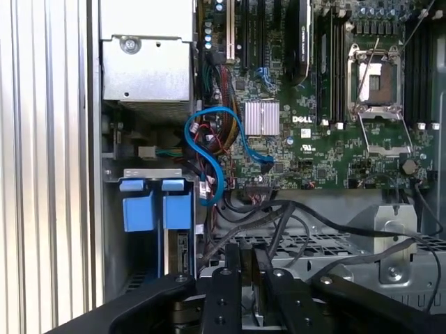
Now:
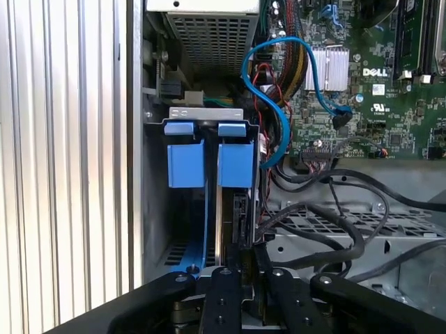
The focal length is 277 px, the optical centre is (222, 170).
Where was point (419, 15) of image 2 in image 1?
[329, 78]
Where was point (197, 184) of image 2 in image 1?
[148, 228]
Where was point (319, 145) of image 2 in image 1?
[260, 180]
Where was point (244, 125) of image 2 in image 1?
[182, 181]
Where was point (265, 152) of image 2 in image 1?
[209, 191]
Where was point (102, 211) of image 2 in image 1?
[69, 245]
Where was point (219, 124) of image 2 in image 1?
[163, 181]
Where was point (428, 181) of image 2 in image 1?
[351, 206]
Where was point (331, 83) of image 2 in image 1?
[266, 129]
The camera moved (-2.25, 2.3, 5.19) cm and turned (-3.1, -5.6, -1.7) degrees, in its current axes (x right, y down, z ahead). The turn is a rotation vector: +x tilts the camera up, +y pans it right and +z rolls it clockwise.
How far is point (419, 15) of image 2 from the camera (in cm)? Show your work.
Match in image 1: (329, 78)
Lens distortion: small
With the camera's turn undone = (329, 78) rotated by (3.1, 5.6, 1.7) degrees = (367, 60)
Parallax in x = 367 - 419 = -52 px
Pixels from centre = 367 - 222 = 145 px
Depth = (focal length × move right - pixels from centre × move ahead) / parallax = (277 × (-2.25) - 145 × 5.19) / (-52) = (-623.25 - 752.55) / (-52) = -1375.8 / (-52) = 26.5 cm
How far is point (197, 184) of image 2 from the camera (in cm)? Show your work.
Match in image 1: (148, 228)
Lens distortion: small
With the camera's turn undone = (148, 228) rotated by (3.1, 5.6, 1.7) degrees = (176, 210)
Parallax in y = 210 - 184 = 26 px
Pixels from centre = 210 - 170 = 40 px
Depth = (focal length × move down - pixels from centre × move ahead) / parallax = (277 × 2.3 - 40 × 5.19) / 26 = (637.1 - 207.6) / 26 = 429.5 / 26 = 16.5 cm
